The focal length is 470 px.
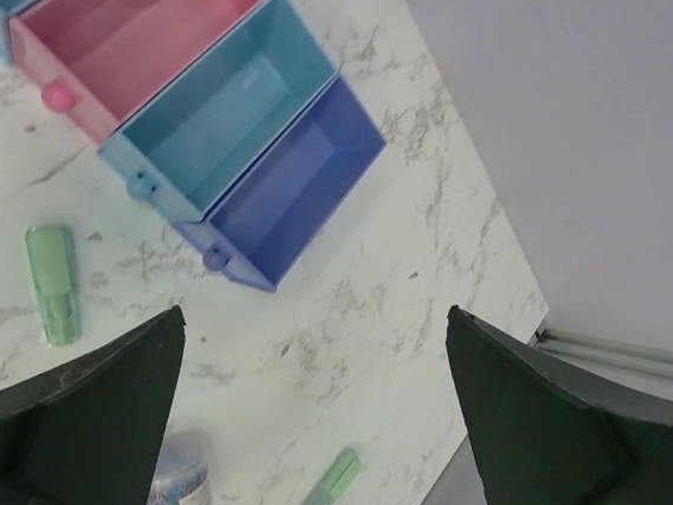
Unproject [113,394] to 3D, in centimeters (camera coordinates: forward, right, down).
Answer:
(9.7, -4.7, 3.0)

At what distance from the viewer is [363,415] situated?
0.492m

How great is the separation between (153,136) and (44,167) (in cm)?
7.9

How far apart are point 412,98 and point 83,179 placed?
34.5 cm

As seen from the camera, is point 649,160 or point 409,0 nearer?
point 649,160

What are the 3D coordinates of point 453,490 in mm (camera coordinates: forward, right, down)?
(615, 154, 314)

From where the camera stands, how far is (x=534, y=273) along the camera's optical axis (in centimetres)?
65.9

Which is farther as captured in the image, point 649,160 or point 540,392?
point 649,160

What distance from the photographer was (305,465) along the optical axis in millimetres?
451

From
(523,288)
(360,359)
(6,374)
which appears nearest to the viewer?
(6,374)

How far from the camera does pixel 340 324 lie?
0.468 m

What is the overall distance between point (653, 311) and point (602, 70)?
12.05 inches

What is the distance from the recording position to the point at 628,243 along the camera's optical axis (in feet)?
1.720

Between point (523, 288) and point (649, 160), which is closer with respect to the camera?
point (649, 160)

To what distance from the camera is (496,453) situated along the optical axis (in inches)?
4.29

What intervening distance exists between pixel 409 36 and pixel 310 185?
0.215 metres

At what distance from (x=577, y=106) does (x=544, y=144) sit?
0.192 ft

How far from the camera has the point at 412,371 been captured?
0.530 metres

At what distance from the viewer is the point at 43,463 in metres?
0.072

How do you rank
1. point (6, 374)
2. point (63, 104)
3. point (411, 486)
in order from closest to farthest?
point (63, 104)
point (6, 374)
point (411, 486)

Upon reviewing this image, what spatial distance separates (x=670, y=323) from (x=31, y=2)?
0.679 m

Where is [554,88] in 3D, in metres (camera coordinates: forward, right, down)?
(0.462, 0.214, -0.161)

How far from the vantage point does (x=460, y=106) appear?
55.3 cm
